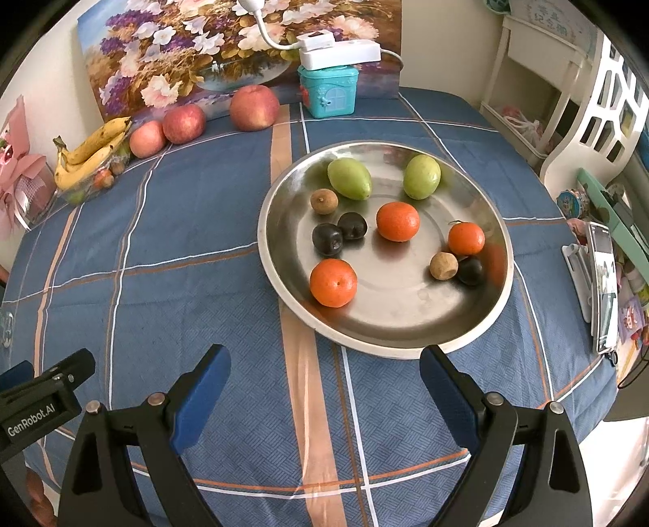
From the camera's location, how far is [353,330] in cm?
17.4

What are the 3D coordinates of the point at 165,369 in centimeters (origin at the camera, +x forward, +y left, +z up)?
(17.1, 13.5, -7.8)

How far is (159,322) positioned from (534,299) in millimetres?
367

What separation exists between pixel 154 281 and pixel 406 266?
242mm

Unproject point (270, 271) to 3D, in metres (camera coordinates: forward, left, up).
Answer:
(0.174, 0.037, 0.005)

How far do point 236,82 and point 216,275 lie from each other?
341 millimetres

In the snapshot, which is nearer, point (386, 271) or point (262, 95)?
point (386, 271)

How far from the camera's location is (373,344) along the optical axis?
5.85 inches

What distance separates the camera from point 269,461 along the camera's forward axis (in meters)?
0.14

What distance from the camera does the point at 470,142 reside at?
0.30 meters

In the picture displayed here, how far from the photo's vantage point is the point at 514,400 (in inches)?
5.75

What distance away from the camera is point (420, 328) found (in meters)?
0.18

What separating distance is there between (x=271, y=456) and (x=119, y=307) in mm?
210

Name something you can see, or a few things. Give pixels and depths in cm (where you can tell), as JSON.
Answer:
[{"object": "stand", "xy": [577, 278]}, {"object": "round metal plate", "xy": [406, 320], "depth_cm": 18.6}, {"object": "teal box", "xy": [329, 91], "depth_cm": 28.0}]

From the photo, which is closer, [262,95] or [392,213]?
[392,213]

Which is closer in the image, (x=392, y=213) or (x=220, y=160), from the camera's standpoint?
(x=392, y=213)

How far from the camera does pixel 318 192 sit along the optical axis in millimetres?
219

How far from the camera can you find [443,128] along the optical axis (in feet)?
1.02
